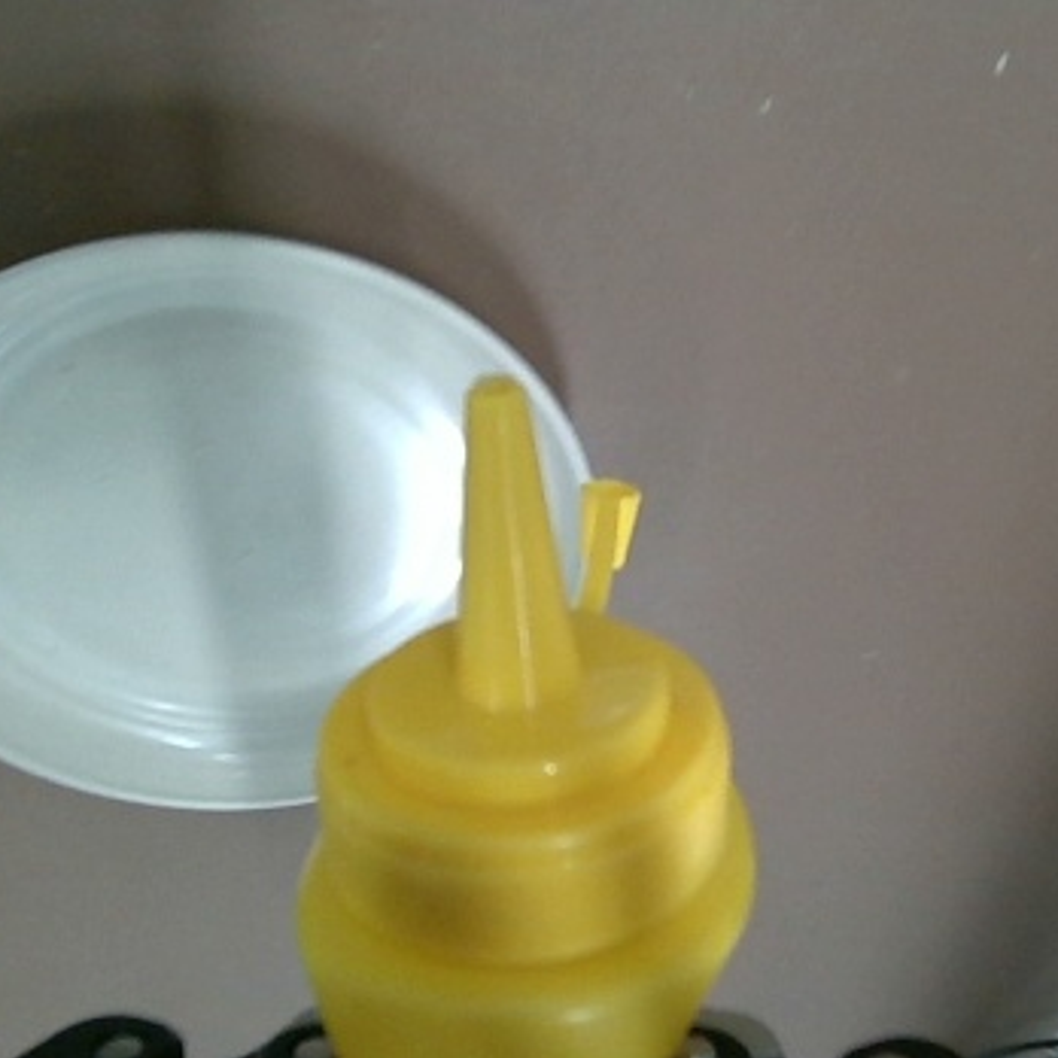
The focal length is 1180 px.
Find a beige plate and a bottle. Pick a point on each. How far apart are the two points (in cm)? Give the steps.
Beige plate: pixel (62, 536), depth ≈ 33.1 cm
Bottle: pixel (527, 837), depth ≈ 9.6 cm
Gap in the image plane ≈ 15.8 cm
Depth gap = 33.1 - 9.6 = 23.5 cm
Total distance = √(gap in the image plane² + depth gap²) = √(15.8² + 23.5²) = 28.3 cm
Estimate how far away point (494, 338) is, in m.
0.308
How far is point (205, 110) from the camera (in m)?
0.275
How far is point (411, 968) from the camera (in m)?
0.097
